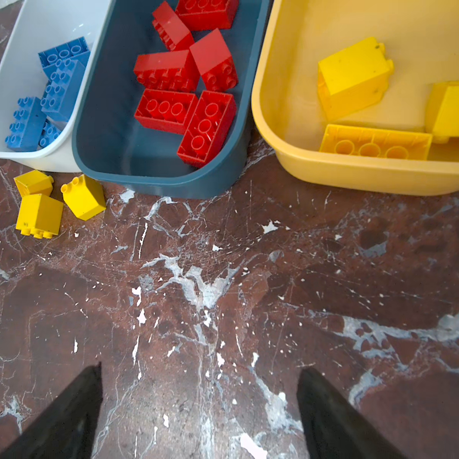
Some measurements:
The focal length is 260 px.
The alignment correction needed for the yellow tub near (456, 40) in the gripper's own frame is 0.197 m to the right and 0.121 m up.
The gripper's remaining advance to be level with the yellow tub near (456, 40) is 0.176 m.
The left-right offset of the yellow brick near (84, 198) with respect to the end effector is 0.123 m to the left.
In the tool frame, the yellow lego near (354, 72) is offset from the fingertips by 0.114 m to the right, 0.101 m up and 0.155 m forward.
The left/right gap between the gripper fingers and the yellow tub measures 0.197 m to the right.
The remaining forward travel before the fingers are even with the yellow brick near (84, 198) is 0.201 m.
